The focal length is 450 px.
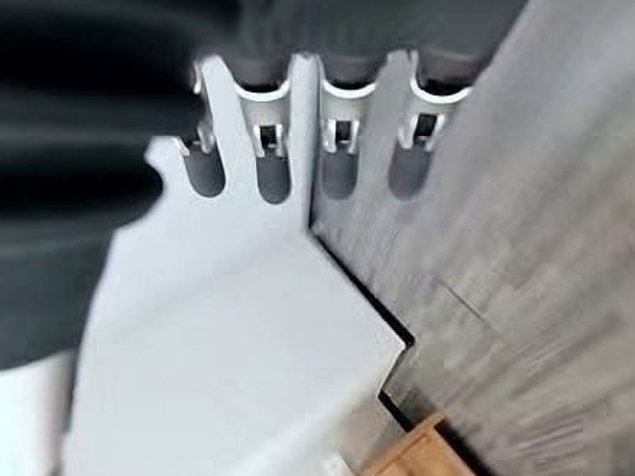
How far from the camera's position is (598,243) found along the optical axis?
2.864ft

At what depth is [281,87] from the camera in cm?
12.7

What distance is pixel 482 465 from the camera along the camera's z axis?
5.207 ft

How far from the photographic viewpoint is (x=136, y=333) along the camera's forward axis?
1.486 meters

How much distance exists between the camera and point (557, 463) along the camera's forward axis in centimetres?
126.0

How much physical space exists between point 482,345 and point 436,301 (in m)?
0.170

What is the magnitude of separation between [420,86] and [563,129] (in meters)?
0.831

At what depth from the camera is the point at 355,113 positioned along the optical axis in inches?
5.55

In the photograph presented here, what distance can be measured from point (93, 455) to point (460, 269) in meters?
1.166

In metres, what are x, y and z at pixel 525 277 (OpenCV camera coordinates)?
(0.456, 0.089, 1.043)

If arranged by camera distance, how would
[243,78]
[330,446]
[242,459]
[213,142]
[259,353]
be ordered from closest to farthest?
[243,78] < [213,142] < [242,459] < [259,353] < [330,446]

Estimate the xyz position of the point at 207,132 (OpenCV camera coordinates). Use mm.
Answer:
(-32, -31, 134)

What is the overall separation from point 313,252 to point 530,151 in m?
0.970

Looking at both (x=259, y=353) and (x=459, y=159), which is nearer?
(x=459, y=159)

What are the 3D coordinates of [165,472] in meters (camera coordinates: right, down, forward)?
(-0.440, 0.680, 1.251)

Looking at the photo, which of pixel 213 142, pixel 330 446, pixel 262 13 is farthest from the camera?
pixel 330 446

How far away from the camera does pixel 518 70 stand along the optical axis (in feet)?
2.775

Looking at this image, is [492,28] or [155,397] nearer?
[492,28]

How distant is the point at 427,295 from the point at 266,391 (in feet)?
1.914

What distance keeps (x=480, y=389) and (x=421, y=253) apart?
0.466 m

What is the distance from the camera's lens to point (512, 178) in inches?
37.62

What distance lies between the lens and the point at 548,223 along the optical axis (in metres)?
0.936

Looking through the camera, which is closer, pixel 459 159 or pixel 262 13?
pixel 262 13
